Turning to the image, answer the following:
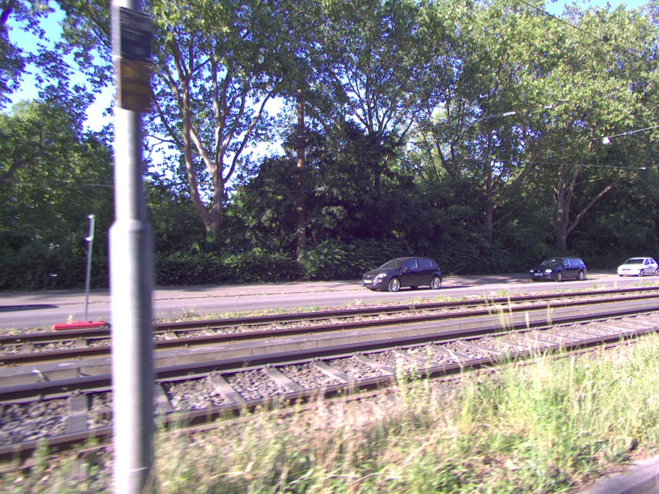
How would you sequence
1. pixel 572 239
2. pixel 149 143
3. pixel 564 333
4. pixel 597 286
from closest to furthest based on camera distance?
pixel 564 333 → pixel 597 286 → pixel 149 143 → pixel 572 239

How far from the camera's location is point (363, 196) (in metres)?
23.3

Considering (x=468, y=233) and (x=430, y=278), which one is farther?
(x=468, y=233)

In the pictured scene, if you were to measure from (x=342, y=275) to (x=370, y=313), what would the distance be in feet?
47.6

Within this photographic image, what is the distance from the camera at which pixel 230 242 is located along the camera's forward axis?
918 inches

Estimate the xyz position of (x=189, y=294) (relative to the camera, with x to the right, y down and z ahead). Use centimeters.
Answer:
(-525, 174, 1620)

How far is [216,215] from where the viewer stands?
22166mm

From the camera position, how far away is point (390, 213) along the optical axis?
25049 millimetres

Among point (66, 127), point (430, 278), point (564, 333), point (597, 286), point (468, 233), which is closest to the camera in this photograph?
point (564, 333)

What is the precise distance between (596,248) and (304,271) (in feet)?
112

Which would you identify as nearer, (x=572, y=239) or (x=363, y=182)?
(x=363, y=182)

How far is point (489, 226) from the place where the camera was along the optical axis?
30284 millimetres

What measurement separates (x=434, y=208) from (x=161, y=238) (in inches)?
650

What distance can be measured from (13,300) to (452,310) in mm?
13672

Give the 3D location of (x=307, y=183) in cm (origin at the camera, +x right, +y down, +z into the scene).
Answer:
(-117, -324, 2250)

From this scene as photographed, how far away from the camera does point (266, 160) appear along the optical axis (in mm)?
22818

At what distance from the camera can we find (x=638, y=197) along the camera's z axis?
147 feet

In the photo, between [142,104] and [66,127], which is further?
[66,127]

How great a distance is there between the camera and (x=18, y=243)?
64.9 feet

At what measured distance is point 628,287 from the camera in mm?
15807

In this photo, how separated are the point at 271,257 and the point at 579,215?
33708mm

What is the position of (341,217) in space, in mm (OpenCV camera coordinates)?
(706, -1614, 24395)

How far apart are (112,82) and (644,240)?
178 ft
